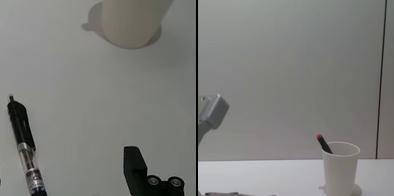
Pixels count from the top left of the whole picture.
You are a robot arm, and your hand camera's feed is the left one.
From the camera, how far is pixel (12, 90)?
Options: 301 millimeters | 585 millimeters | 1139 millimeters
301 millimeters
Give the depth of the black click pen at (25, 142) relative to the camera.
Options: 2141 millimeters | 271 millimeters | 539 millimeters | 1075 millimeters
271 millimeters
What depth does the camera see pixel (182, 46) at?
Options: 1753 millimeters | 832 millimeters | 395 millimeters | 3693 millimeters
395 millimeters
